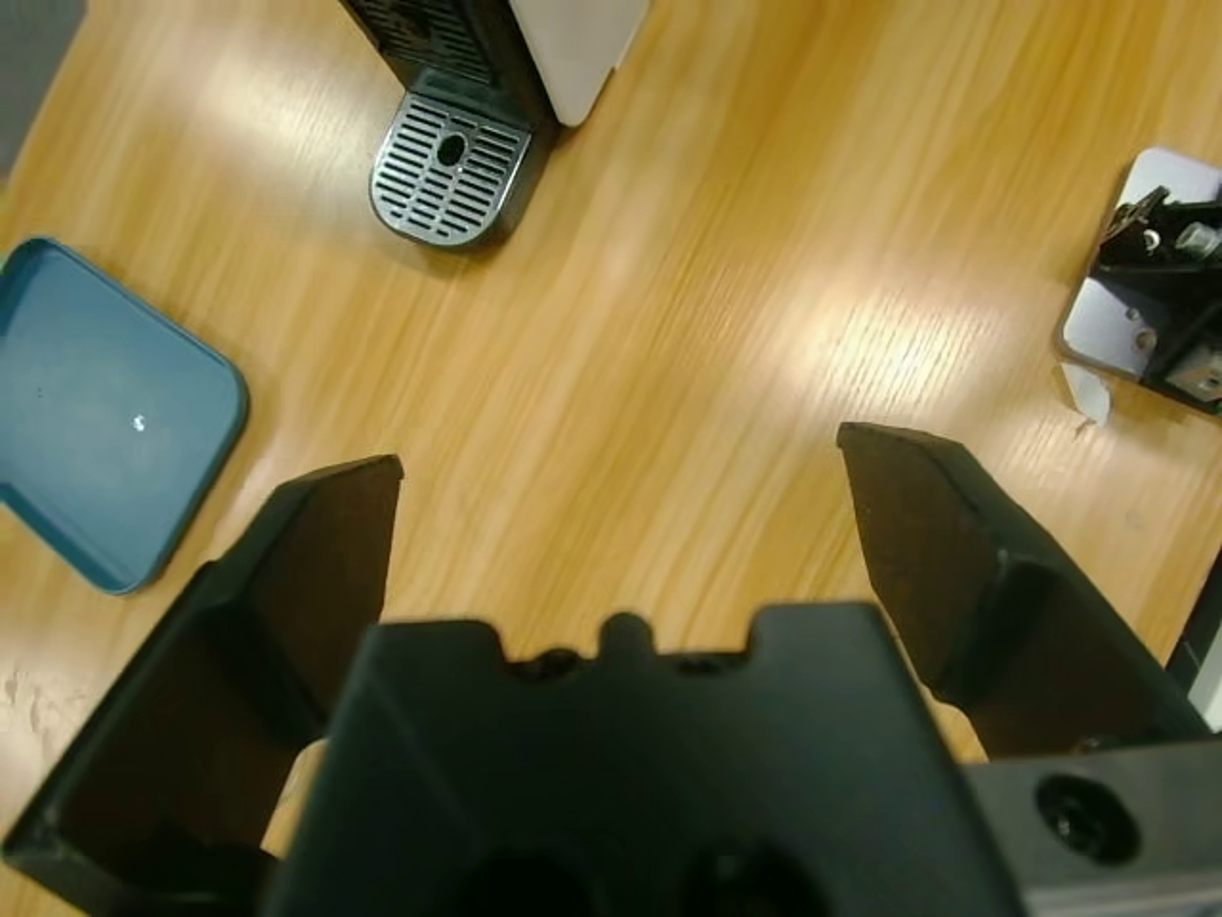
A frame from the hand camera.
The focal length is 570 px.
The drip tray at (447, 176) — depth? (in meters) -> 0.312
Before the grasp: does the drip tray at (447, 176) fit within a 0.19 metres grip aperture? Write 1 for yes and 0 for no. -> 1
